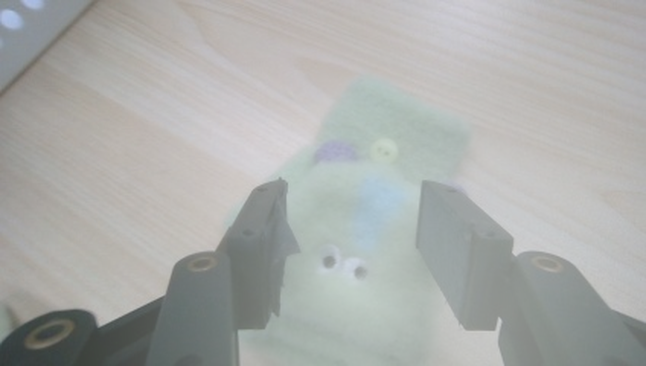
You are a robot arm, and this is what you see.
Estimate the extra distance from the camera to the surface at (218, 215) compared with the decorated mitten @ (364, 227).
2.8 centimetres behind.
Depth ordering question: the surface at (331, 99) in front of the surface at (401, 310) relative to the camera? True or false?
False.
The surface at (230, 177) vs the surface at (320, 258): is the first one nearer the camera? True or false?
False.
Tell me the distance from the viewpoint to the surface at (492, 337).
Estimated at 12.2 centimetres.
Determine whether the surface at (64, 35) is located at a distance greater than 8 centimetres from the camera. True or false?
True.
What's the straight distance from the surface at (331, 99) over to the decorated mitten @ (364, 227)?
Best guess: 7.1 centimetres.
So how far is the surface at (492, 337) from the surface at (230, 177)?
Roughly 12.6 centimetres in a straight line.
